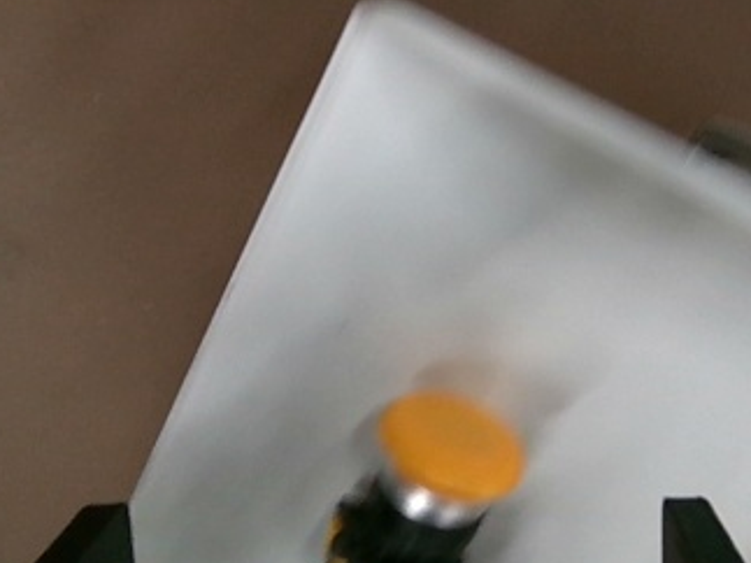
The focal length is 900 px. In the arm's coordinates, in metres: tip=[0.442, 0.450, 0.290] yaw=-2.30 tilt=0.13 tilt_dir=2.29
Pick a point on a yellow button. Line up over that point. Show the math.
Yellow button: pixel (419, 554)
Spot straight below the gripper: (419, 343)
Error right in the image ≈ 0.000 m
Error up in the image ≈ -0.051 m
Image right, in the arm's axes = (cos(yaw), sin(yaw)) = (cos(-2.30), sin(-2.30)) = (-0.666, -0.746)
Image up, in the arm's axes = (-sin(yaw), cos(yaw)) = (0.746, -0.666)
Move = error right × image right + error up × image up = 0.000 × (-0.666, -0.746) + (-0.051) × (0.746, -0.666) = (-0.038, 0.034) m
Goal = tip + move = (0.442, 0.450) + (-0.038, 0.034) = (0.404, 0.484) m
Length of the move = √((-0.038)² + 0.034²) = 0.051 m
Lined up to begin with (within 0.02 m)? 0.051 ≥ 0.02, so no
